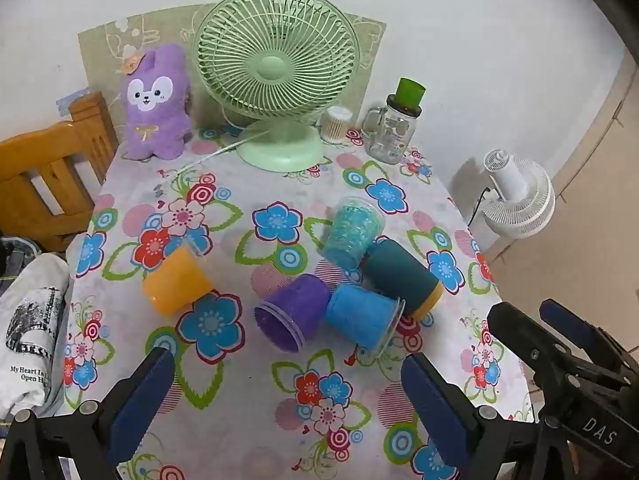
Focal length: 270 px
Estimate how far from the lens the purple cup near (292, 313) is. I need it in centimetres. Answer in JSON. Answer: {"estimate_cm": 26.9}
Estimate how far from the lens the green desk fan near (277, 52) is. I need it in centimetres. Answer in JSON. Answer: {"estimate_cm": 24.5}
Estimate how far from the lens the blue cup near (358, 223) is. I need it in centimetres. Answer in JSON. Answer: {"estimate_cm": 34.7}
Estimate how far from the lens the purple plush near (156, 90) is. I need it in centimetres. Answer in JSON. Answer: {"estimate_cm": 35.7}
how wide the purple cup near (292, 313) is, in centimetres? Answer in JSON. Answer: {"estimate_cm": 5.9}
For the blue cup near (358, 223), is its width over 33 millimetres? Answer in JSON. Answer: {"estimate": true}
